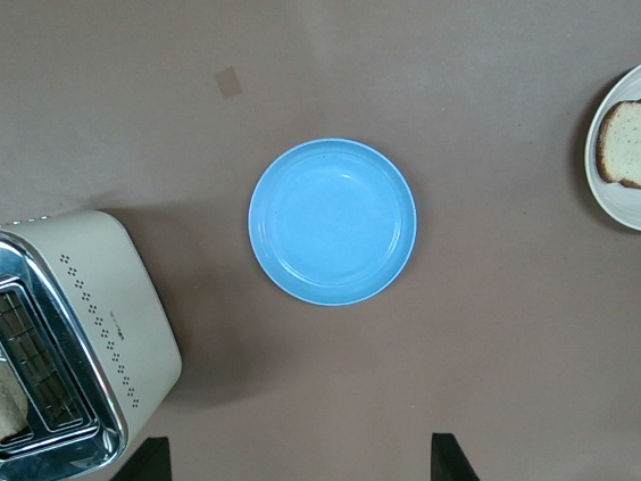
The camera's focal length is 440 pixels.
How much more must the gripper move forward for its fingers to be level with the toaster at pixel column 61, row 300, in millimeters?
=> The axial distance from the jaws to the toaster at pixel column 61, row 300 is 225 mm.
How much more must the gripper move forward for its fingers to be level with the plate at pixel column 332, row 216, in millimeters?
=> The axial distance from the jaws to the plate at pixel column 332, row 216 is 379 mm.
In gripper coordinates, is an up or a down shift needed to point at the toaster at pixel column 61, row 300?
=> In the gripper frame, the vertical direction toward the toaster at pixel column 61, row 300 is up.
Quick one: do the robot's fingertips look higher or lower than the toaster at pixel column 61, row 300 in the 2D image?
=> In the 2D image, the robot's fingertips appear lower than the toaster at pixel column 61, row 300.
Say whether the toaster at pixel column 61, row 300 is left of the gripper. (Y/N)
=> Y.
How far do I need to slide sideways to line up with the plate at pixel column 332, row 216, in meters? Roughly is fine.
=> The side-to-side move that centers the gripper on the plate at pixel column 332, row 216 is 0.01 m to the right.
